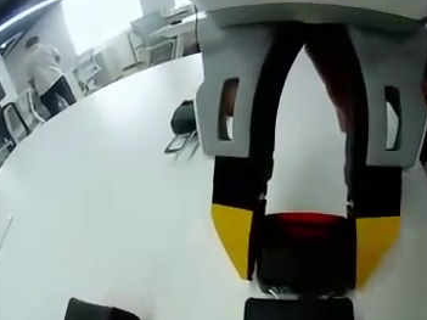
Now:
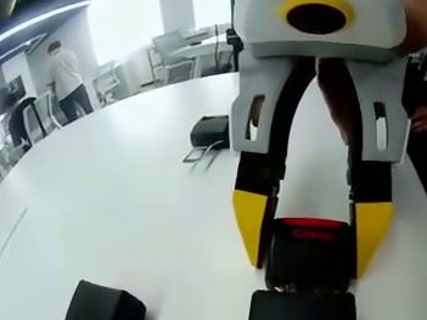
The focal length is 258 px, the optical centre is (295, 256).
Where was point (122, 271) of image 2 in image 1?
[112, 284]
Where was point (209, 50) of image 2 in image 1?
[190, 28]
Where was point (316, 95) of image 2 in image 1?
[307, 67]
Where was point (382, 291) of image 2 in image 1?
[382, 287]
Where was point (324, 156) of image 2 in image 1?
[314, 136]
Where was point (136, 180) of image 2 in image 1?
[119, 177]
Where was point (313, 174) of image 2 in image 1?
[303, 158]
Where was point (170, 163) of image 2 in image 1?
[153, 156]
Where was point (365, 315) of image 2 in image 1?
[364, 314]
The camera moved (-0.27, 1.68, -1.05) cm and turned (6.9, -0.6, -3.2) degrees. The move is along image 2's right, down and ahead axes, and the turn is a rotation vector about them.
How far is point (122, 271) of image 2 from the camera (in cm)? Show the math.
Same point in image 1: (112, 284)
Lens distortion: too large to triangulate
Depth ≈ 16.2 cm
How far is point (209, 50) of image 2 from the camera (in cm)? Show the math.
Same point in image 1: (190, 28)
Lens distortion: too large to triangulate
Depth ≈ 133.2 cm
